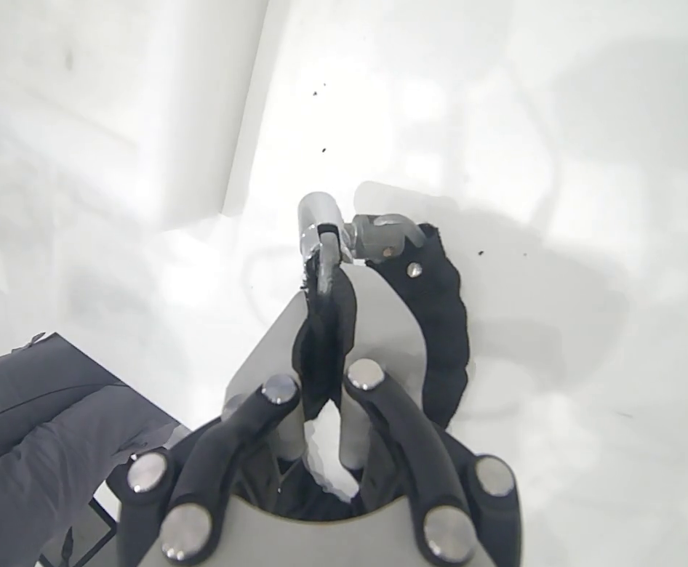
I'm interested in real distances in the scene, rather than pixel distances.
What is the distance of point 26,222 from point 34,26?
0.18m

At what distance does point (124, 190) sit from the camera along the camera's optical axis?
0.17m

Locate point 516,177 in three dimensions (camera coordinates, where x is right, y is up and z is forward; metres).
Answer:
(0.072, 0.044, 0.150)

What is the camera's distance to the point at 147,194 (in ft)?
0.55

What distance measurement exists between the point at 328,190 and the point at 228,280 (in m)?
0.10

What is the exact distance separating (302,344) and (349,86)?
12.3cm

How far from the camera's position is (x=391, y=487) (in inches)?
2.79

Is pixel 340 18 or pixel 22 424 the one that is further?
pixel 22 424

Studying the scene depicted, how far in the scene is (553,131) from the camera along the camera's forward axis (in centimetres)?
13.9

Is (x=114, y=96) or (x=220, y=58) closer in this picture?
(x=220, y=58)

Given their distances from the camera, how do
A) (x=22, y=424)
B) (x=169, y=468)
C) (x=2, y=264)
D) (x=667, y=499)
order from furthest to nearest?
(x=22, y=424)
(x=2, y=264)
(x=667, y=499)
(x=169, y=468)

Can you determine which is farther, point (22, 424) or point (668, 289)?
point (22, 424)

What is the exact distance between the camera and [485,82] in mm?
142

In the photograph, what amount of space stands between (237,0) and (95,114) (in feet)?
0.40

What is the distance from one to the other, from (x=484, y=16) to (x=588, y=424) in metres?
0.19

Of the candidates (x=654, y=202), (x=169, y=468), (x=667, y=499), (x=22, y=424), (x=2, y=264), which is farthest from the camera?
(x=22, y=424)

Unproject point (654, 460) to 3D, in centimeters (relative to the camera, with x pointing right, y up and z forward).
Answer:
(15.6, -8.8, 16.8)

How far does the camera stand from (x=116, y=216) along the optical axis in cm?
25.3

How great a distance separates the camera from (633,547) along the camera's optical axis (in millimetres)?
189

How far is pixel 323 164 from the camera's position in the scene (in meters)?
0.18

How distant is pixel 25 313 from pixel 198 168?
0.38 metres

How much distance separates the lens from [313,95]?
16.8 centimetres

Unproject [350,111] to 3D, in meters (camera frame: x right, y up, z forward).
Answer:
(0.004, 0.079, 0.164)
